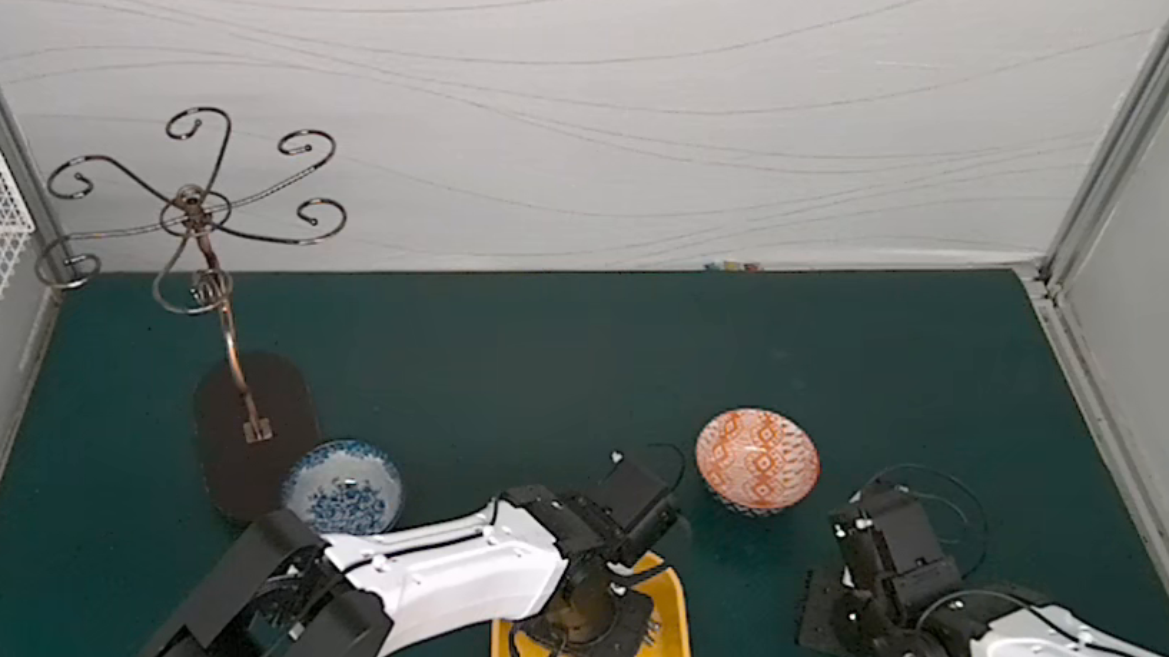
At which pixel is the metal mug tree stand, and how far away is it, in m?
(199, 216), 0.839 m
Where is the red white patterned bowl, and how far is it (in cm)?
(757, 458), 105.8 cm
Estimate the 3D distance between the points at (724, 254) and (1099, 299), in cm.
43.2
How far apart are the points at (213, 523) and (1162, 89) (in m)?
1.05
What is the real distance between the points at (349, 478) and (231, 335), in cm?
18.3
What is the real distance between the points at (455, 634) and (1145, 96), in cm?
91.7
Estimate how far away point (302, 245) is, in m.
0.80
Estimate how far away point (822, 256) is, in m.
1.26
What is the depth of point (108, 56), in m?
1.05
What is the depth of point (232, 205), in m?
0.85
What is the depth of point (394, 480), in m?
1.00
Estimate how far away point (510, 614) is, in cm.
66.5
